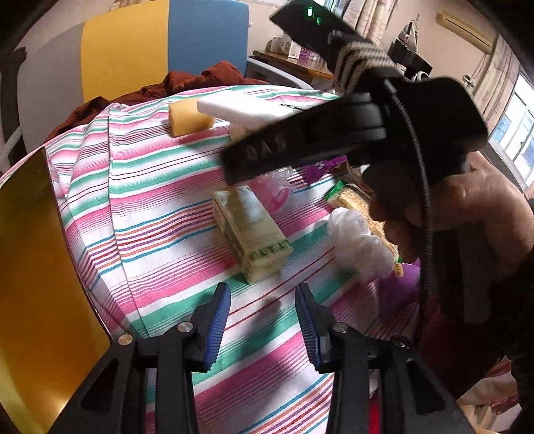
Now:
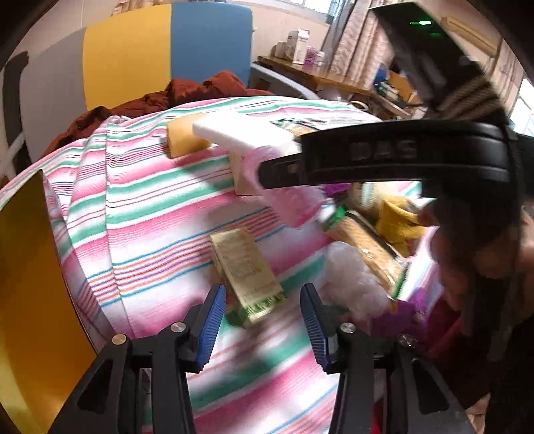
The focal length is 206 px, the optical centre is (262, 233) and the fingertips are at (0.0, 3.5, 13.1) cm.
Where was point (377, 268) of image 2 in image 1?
[380, 234]
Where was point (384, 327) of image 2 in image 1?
[391, 291]
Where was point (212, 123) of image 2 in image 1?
[217, 100]
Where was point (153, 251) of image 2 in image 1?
[156, 217]
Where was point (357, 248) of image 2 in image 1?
[358, 213]
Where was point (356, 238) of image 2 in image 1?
[357, 206]
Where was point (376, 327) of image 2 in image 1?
[384, 291]
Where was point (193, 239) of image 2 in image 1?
[196, 206]
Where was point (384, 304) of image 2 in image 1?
[391, 264]
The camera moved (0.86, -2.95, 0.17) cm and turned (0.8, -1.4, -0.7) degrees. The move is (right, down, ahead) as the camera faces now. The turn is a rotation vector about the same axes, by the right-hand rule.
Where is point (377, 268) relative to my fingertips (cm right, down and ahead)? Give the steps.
In image 1: (380, 234)
Lens distortion: too large to triangulate
Estimated depth ≈ 18.2 cm
Right of the camera ≈ 11.6 cm
Down from the camera ≈ 3.6 cm
From the fingertips = (right, down, depth) - fingertips = (11.6, 3.6, 18.2) - (0.0, 3.5, 13.1) = (11.6, 0.1, 5.1) cm
Between the fingers? no
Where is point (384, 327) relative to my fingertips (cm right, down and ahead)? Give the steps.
In image 1: (391, 291)
Lens distortion: too large to triangulate
Estimated depth ≈ 14.9 cm
Right of the camera ≈ 11.2 cm
Down from the camera ≈ 8.5 cm
From the fingertips = (right, down, depth) - fingertips = (11.2, 8.5, 14.9) - (0.0, 3.5, 13.1) = (11.2, 5.0, 1.8) cm
Between the fingers? no
